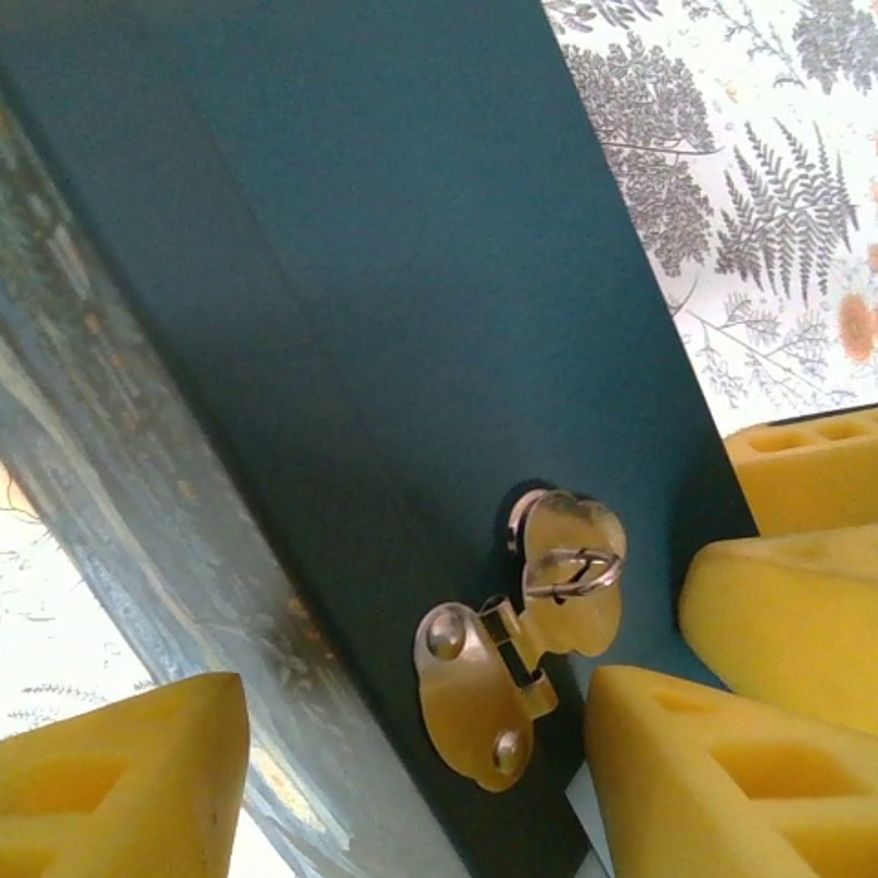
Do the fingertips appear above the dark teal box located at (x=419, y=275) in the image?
no
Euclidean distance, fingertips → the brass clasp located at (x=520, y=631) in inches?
0.7 inches
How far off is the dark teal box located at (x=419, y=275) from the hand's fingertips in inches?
2.1 inches
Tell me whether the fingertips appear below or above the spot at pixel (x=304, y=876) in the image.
above
